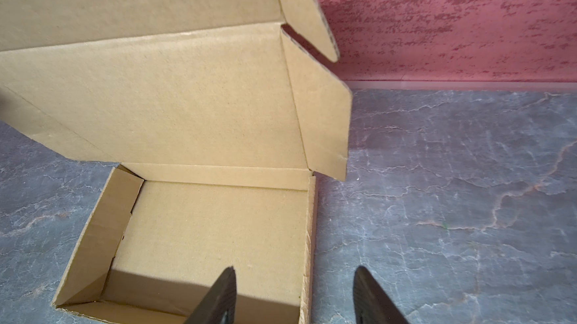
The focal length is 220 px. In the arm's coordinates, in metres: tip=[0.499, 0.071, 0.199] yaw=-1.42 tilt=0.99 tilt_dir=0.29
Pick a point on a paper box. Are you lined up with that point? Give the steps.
Paper box: at (142, 64)
Where the gripper would land if lowered vertically: (324, 286)
Offset right in the picture: about -0.106 m
Offset up in the picture: about 0.127 m
Picture right, in the arm's axes = (cos(yaw), sin(yaw)) = (cos(-1.42), sin(-1.42)) = (0.150, -0.989)
Picture up, in the arm's axes = (-sin(yaw), cos(yaw)) = (0.989, 0.150)
Move = offset right * picture right + offset up * picture up = -0.106 * (0.150, -0.989) + 0.127 * (0.989, 0.150) = (0.110, 0.124) m
New position = tip + move = (0.499, 0.071) + (0.110, 0.124) = (0.609, 0.195) m
Distance to move = sqrt(0.110^2 + 0.124^2) = 0.166 m
Lined up (within 0.02 m)? 0.166 >= 0.02, so no
